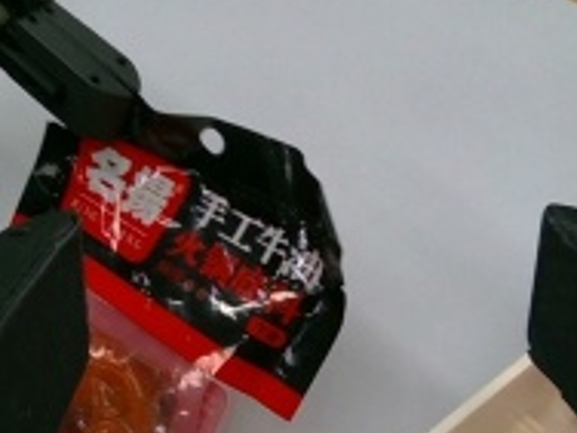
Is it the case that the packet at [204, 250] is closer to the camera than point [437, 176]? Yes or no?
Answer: Yes
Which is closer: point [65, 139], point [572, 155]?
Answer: Point [65, 139]
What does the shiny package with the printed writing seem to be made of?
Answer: It seems to be made of glossy plastic film.
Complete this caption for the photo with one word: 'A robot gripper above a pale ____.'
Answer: Surface
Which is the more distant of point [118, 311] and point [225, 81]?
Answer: Point [225, 81]
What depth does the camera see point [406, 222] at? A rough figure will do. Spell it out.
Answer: Three hundred eight millimetres
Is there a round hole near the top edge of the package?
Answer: Yes, there is a round hole near its top edge.
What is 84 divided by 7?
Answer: 84 divided by 7 is 12.
